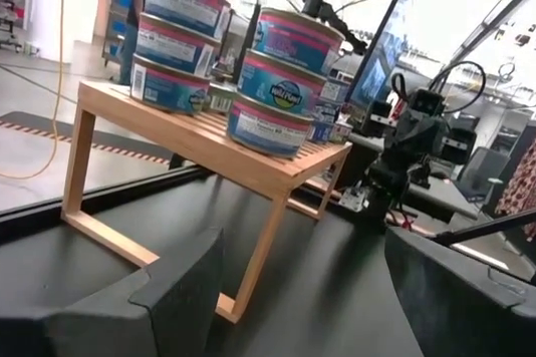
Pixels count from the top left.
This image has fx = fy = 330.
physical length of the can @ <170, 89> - 75 mm
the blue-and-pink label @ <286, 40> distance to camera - 278 mm
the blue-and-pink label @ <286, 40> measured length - 78 mm
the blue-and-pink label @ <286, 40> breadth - 31 mm
